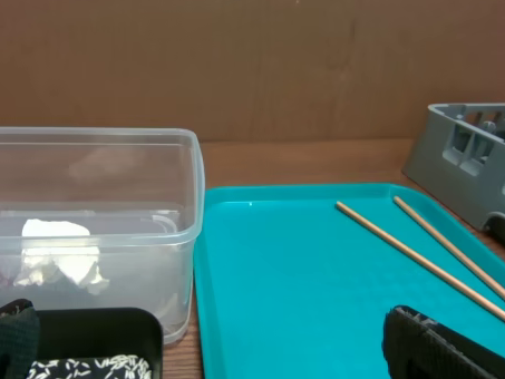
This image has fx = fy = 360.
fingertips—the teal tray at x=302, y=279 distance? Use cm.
26.5 centimetres
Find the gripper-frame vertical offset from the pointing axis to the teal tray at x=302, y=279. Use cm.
15.2 centimetres down
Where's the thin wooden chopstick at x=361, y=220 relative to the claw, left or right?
right
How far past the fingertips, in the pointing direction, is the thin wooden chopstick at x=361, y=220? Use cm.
28.8 centimetres
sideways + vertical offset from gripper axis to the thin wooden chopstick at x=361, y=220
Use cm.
17.1 centimetres to the right and 14.0 centimetres down
